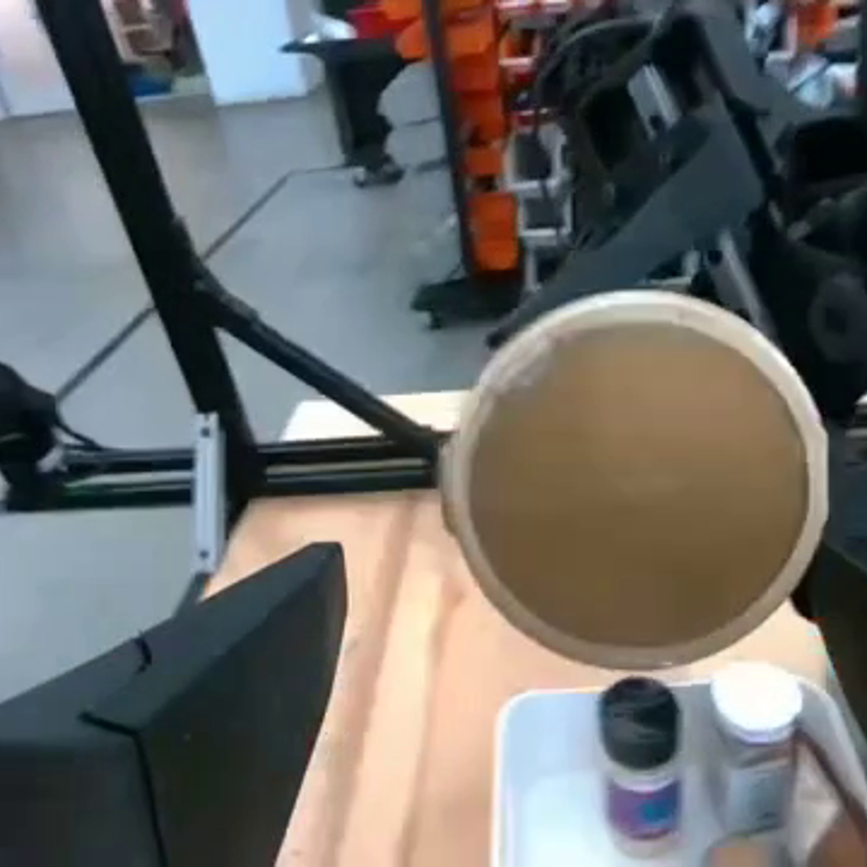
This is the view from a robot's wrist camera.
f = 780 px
> Quick one: is the small jar @ (757, 697) leftward of the tool tip?
No.
> From the hand camera, give the small jar @ (757, 697)'s vertical offset from the gripper centerline. Tell me briefly.
Around 22.3 cm down, I think.
> Report the distance the small jar @ (757, 697) lies ahead of the fingertips along the gripper's heading. Tell me briefly.
Roughly 24.9 cm.
